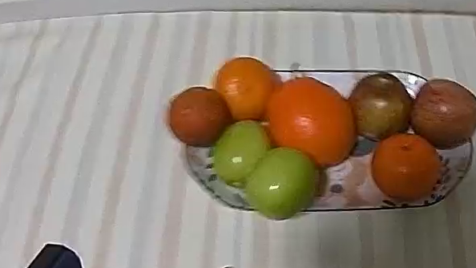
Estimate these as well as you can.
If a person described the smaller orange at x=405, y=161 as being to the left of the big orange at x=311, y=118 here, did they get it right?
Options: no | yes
no
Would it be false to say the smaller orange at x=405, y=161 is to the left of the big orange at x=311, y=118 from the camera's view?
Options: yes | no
yes
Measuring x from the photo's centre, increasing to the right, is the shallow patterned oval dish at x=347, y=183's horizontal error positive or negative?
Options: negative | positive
positive
